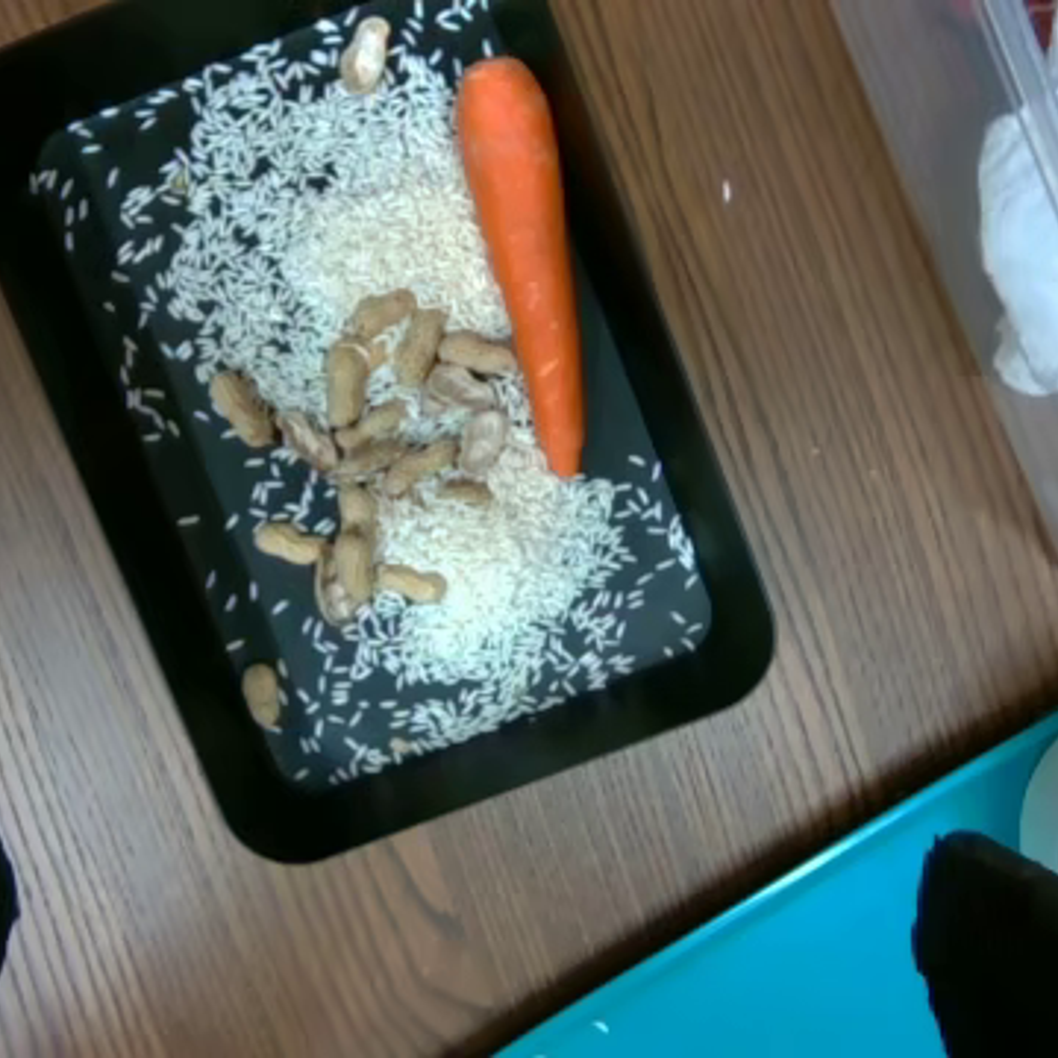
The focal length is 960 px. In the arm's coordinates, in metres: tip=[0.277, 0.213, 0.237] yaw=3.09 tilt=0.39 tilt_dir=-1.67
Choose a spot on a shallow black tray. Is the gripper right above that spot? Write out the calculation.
Shallow black tray: at (133, 45)
Going straight down, the gripper lands at: (451, 583)
Error right in the image ≈ -0.103 m
Error up in the image ≈ 0.174 m
Image right, in the arm's axes = (cos(yaw), sin(yaw)) = (cos(3.09), sin(3.09)) = (-0.999, 0.052)
Image up, in the arm's axes = (-sin(yaw), cos(yaw)) = (-0.052, -0.999)
Move = error right · image right + error up · image up = -0.103 · (-0.999, 0.052) + 0.174 · (-0.052, -0.999) = (0.094, -0.179) m
Goal = tip + move = (0.277, 0.213) + (0.094, -0.179) = (0.371, 0.034) m
Length of the move = √(0.094² + (-0.179)²) = 0.202 m
Lined up (within 0.02 m)? 0.202 ≥ 0.02, so no
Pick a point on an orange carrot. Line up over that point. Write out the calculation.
Orange carrot: at (506, 130)
Going straight down, the gripper lands at: (451, 583)
Error right in the image ≈ 0.017 m
Error up in the image ≈ 0.144 m
Image right, in the arm's axes = (cos(yaw), sin(yaw)) = (cos(3.09), sin(3.09)) = (-0.999, 0.052)
Image up, in the arm's axes = (-sin(yaw), cos(yaw)) = (-0.052, -0.999)
Move = error right · image right + error up · image up = 0.017 · (-0.999, 0.052) + 0.144 · (-0.052, -0.999) = (-0.024, -0.143) m
Goal = tip + move = (0.277, 0.213) + (-0.024, -0.143) = (0.253, 0.070) m
Length of the move = √((-0.024)² + (-0.143)²) = 0.145 m
Lined up before the move (within 0.02 m)? 0.145 ≥ 0.02, so no
